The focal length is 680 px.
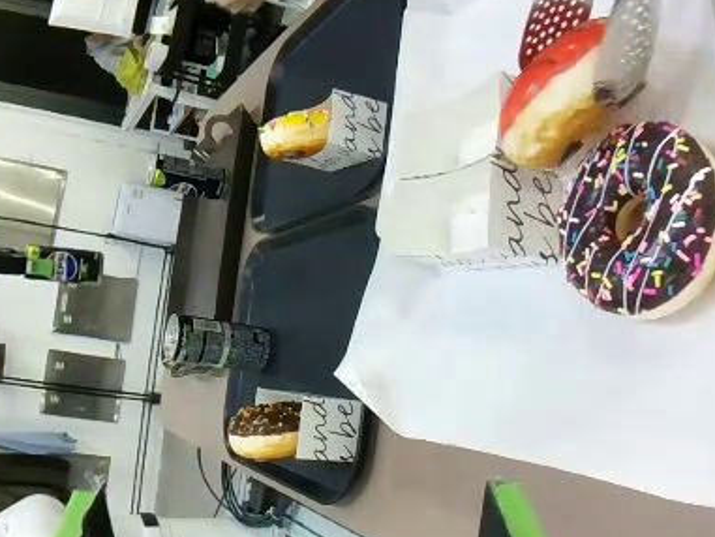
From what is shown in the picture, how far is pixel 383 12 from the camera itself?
63.6 centimetres

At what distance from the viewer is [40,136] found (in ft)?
10.24

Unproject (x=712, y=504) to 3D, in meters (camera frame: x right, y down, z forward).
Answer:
(0.155, 0.097, 0.256)

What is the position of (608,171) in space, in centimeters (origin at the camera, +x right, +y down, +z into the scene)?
(12.4, -4.8, 32.0)

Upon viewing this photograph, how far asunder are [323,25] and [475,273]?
0.43 meters

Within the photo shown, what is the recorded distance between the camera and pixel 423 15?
499 mm

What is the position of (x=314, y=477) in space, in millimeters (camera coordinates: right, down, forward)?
(-36, 187, 594)

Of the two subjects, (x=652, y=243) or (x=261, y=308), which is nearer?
(x=652, y=243)

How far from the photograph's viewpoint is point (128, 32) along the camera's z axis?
2.55 metres

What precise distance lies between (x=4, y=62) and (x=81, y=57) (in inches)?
15.58

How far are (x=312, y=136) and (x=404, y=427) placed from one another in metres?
0.28

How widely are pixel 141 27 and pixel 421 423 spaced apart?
8.712ft

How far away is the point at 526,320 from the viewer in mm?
396

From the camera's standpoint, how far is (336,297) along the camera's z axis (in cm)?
63.4

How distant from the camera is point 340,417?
1.801 feet

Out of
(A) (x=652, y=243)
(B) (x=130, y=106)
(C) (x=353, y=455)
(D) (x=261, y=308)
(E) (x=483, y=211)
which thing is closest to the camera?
(A) (x=652, y=243)

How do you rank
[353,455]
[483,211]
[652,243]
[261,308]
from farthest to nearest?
[261,308] → [353,455] → [483,211] → [652,243]

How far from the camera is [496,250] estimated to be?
1.251 ft

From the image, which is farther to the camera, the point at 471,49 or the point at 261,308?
the point at 261,308

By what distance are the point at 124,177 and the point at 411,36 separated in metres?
3.09

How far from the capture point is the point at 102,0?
8.239ft

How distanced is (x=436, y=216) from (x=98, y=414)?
3256mm

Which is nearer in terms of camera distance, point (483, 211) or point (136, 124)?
point (483, 211)
